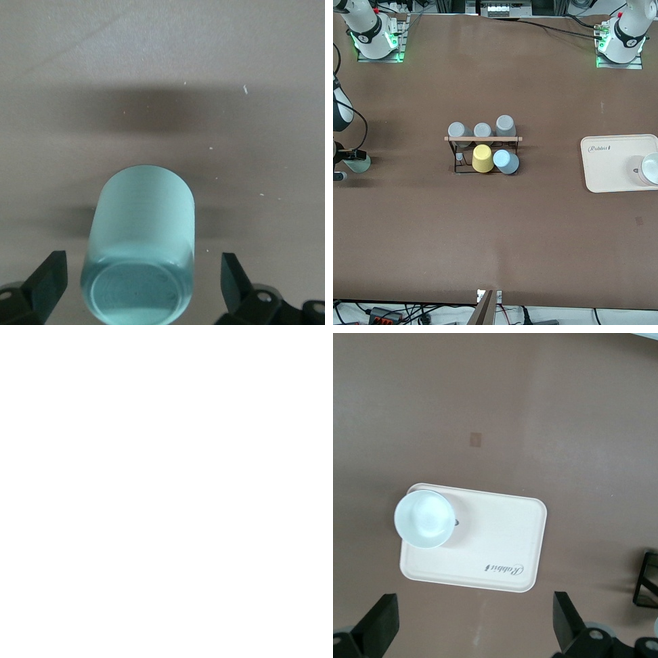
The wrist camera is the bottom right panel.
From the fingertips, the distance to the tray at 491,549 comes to 43.1 cm.
